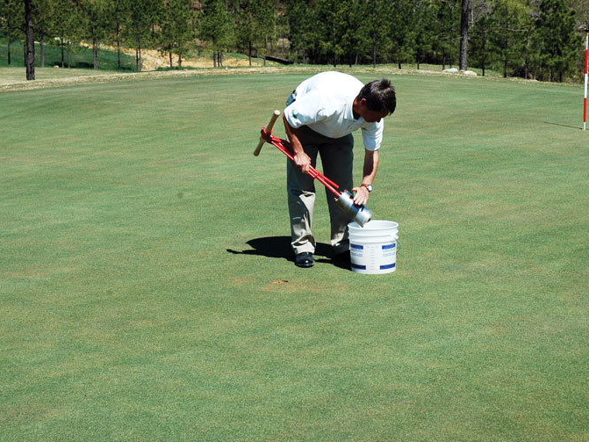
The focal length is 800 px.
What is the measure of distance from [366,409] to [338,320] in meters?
1.53

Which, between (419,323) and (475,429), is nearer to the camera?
(475,429)

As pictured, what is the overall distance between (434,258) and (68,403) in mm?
4058

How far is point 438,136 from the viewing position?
56.4ft

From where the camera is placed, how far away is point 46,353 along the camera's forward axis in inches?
207

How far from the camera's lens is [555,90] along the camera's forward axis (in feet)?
91.9

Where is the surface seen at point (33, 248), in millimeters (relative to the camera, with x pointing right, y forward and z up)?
(-2743, 8453, -286)

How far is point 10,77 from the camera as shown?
146ft

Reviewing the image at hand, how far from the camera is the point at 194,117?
21315 millimetres

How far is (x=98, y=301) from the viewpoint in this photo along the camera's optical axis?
644cm

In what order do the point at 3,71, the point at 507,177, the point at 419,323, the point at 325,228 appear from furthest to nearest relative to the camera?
the point at 3,71 → the point at 507,177 → the point at 325,228 → the point at 419,323

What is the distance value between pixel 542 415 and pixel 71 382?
269 centimetres

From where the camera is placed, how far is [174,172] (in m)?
13.6

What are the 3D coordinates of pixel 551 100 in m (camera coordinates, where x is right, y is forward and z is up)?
(7.66, 23.56, 3.58)

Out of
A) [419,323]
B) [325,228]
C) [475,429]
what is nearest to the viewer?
[475,429]

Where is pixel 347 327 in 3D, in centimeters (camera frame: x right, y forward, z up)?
(37, 564, -75)

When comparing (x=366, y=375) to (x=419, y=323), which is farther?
(x=419, y=323)

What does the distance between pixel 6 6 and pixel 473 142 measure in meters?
68.4

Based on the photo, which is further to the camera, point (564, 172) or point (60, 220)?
point (564, 172)

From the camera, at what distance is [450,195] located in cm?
1067

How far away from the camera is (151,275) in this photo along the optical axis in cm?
722

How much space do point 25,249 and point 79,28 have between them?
232ft

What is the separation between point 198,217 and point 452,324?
490 centimetres
